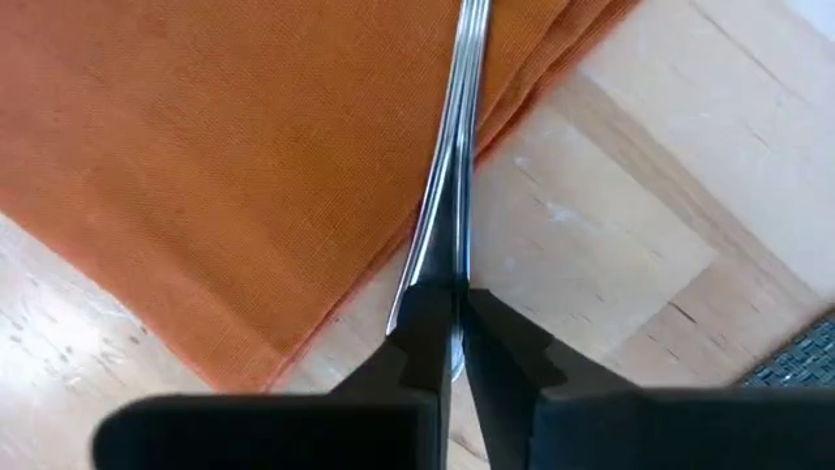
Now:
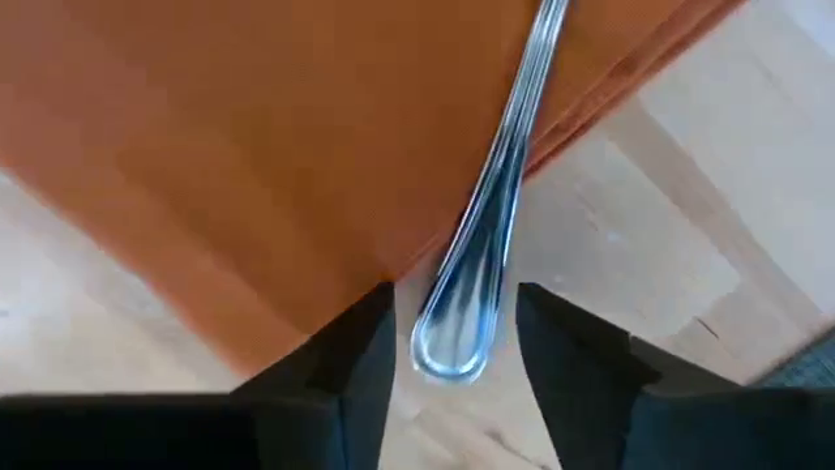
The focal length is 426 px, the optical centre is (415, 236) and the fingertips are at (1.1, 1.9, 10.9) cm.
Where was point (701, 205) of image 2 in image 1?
[658, 174]
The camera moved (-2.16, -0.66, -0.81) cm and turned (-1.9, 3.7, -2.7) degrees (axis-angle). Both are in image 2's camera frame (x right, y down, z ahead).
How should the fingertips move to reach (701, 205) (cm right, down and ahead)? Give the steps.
Same point in image 1: (658, 174)
Lens distortion: small
Corrected for the turn = (658, 174) rotated by (1.9, -3.7, 2.7) degrees = (627, 172)
Disparity in x = 627 - 701 = -74 px
Pixels from centre = 627 - 415 = 212 px
Depth = (focal length · move right - pixels from centre · move ahead) / disparity = (426 · (-2.16) - 212 · (-0.81)) / (-74) = (-920.16 - (-171.72)) / (-74) = -748.44 / (-74) = 10.1 cm
Right of the camera = (x - centre x) · depth / focal length = (701 - 415) · 10.1 / 426 = 6.8 cm
Down from the camera = (y - centre y) · depth / focal length = (205 - 236) · 10.1 / 426 = -0.7 cm
Offset = (right, down, depth) - fingertips = (6.8, -0.7, 10.1) - (1.1, 1.9, 10.9) = (5.7, -2.6, -0.8) cm
Is that point where the fingertips would close? no
